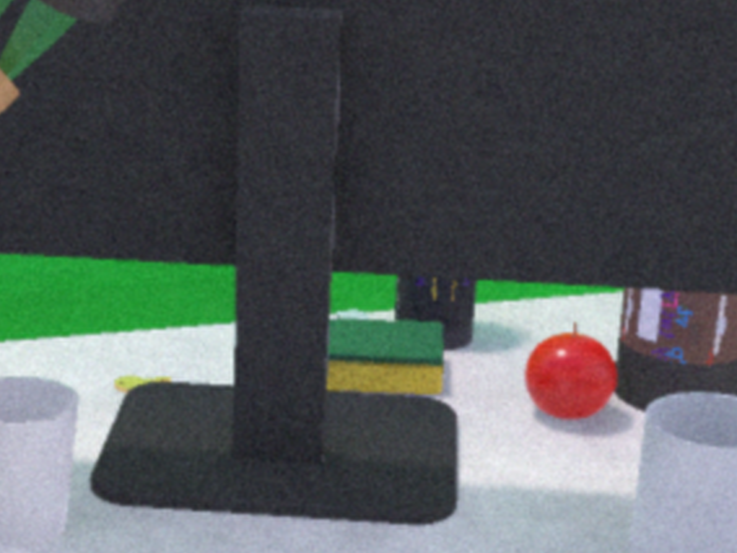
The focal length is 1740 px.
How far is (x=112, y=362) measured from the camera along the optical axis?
4.001 feet

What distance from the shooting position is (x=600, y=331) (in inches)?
51.92

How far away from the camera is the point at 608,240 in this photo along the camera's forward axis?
1.030 meters

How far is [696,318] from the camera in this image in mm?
1147

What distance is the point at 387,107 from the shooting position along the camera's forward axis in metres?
1.009

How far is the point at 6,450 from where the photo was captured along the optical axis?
3.059ft

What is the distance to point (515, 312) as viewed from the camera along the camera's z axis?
134.7 cm

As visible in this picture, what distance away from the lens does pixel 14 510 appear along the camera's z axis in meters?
0.950
